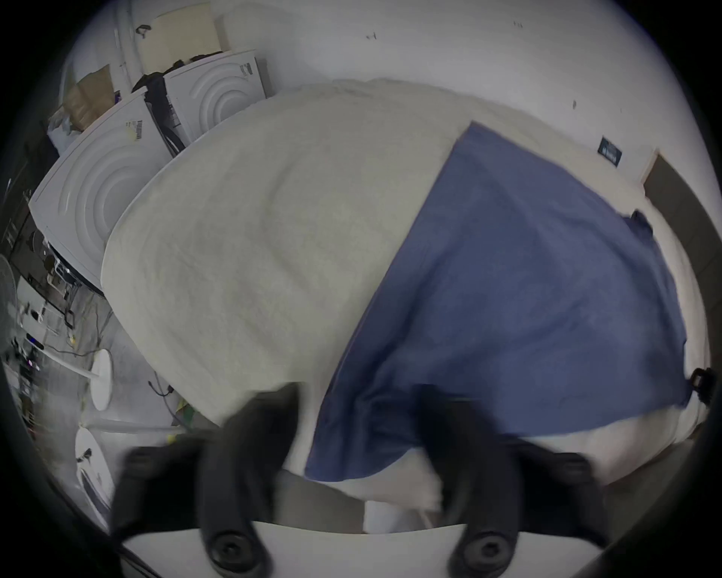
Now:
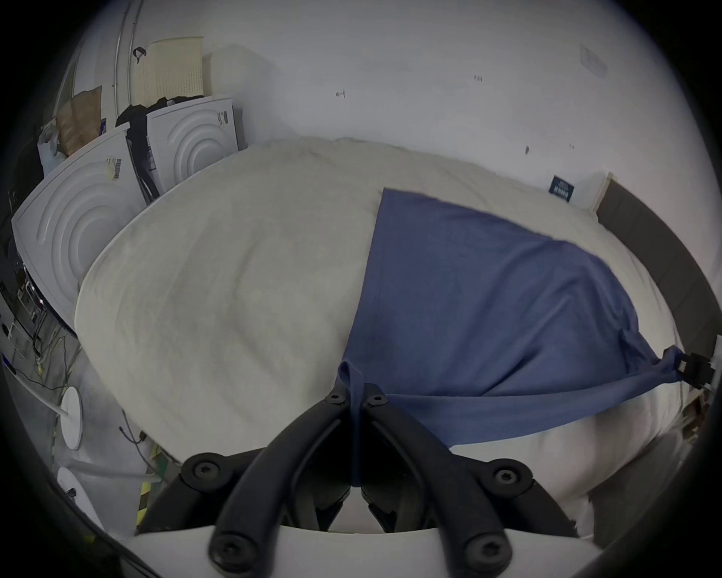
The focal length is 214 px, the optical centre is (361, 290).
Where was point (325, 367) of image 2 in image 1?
[378, 283]
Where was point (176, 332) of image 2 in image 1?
[199, 257]
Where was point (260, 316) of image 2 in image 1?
[298, 229]
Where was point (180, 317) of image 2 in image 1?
[204, 242]
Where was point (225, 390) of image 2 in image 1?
[249, 314]
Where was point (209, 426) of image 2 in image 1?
[226, 360]
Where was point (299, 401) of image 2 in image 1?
[342, 325]
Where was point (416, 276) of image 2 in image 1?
[479, 194]
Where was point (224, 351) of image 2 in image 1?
[251, 269]
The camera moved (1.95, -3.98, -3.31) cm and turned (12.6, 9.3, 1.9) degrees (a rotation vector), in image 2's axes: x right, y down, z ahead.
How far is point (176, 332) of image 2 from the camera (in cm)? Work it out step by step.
Match in image 1: (199, 257)
Lens distortion: too large to triangulate
Depth ≈ 18.3 cm
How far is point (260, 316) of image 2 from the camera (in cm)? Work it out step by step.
Match in image 1: (298, 229)
Lens distortion: too large to triangulate
Depth ≈ 20.7 cm
